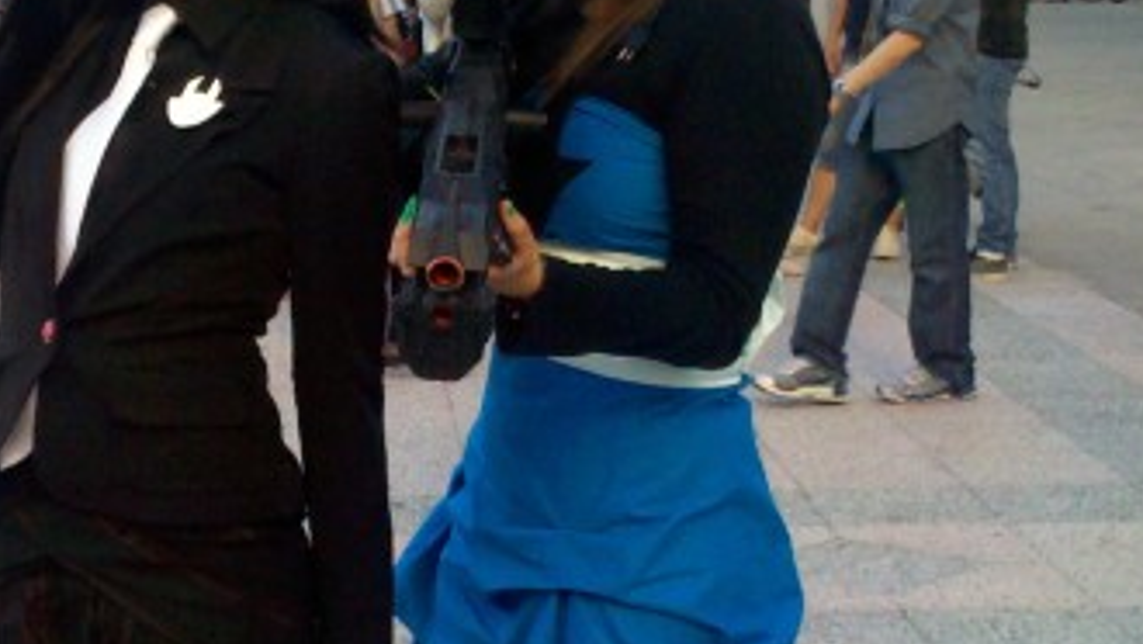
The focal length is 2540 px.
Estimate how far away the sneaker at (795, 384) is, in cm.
738.0
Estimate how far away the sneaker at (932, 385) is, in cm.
722.0
